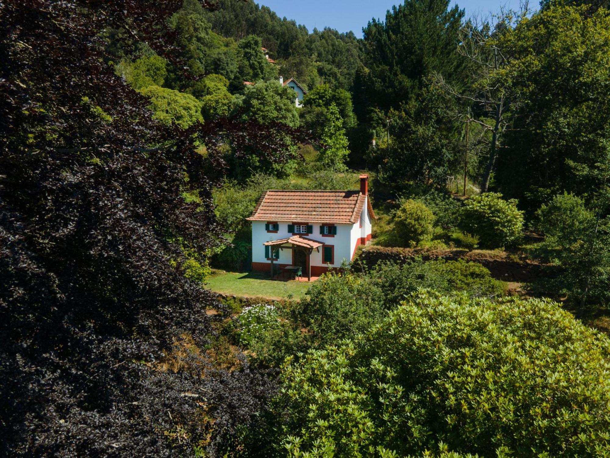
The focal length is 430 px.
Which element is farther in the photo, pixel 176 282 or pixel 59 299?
pixel 176 282

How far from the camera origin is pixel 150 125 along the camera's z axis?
634 cm

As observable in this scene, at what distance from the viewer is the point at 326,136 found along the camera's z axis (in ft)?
124

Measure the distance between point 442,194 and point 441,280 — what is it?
15462 millimetres

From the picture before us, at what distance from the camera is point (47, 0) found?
190 inches

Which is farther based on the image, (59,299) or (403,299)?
(403,299)

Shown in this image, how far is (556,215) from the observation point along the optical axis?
1759cm

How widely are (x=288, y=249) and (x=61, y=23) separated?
19.8m

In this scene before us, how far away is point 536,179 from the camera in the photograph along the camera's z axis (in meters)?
24.2

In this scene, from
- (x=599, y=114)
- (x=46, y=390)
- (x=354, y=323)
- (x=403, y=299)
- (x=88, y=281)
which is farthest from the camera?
(x=599, y=114)

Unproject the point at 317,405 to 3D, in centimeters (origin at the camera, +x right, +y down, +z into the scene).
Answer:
(18, 243, 587)

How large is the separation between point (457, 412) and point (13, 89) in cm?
661

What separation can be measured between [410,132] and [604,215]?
1282 centimetres

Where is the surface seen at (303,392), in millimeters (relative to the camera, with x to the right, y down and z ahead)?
(-15, 2333, 6074)

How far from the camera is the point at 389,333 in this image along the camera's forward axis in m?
6.94

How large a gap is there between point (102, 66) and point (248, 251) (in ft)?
67.4

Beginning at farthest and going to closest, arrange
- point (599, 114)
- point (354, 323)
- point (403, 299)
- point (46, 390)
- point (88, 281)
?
1. point (599, 114)
2. point (403, 299)
3. point (354, 323)
4. point (88, 281)
5. point (46, 390)

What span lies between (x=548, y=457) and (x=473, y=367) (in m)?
1.33

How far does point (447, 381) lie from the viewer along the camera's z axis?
5727 mm

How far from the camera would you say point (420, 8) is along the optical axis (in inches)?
1485

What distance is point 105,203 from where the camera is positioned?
192 inches

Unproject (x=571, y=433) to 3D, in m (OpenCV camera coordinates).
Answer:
(3.05, 2.34, 4.88)

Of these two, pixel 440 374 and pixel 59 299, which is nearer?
pixel 59 299
